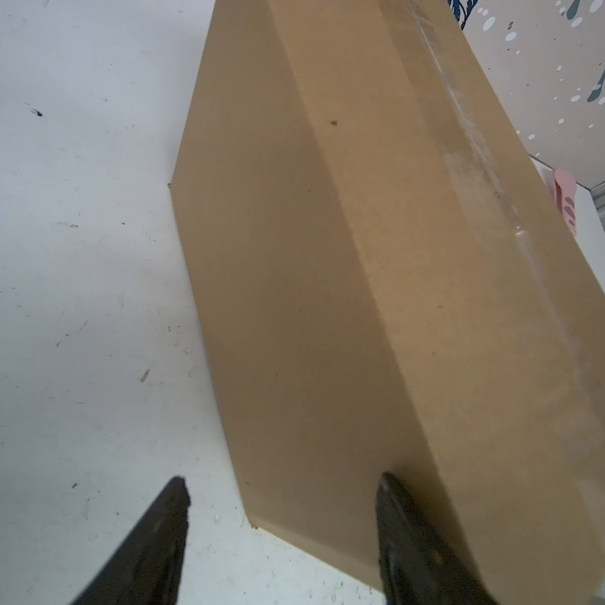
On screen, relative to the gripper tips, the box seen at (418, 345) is higher.
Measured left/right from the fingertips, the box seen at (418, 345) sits 36 millimeters to the right.
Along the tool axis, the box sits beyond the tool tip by 10 millimeters.
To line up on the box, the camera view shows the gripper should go up.
